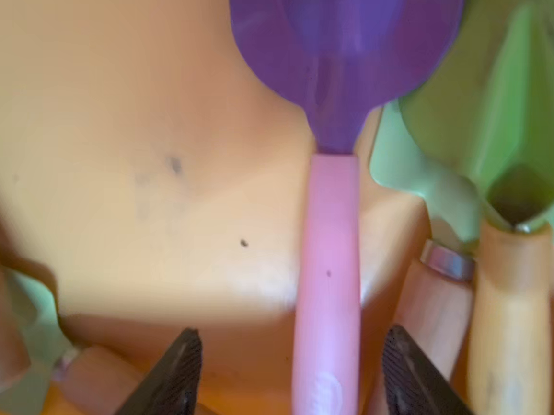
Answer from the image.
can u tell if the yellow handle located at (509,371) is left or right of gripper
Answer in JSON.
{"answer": "right"}
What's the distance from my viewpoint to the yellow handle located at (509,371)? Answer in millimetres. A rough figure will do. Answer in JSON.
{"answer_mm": 98}
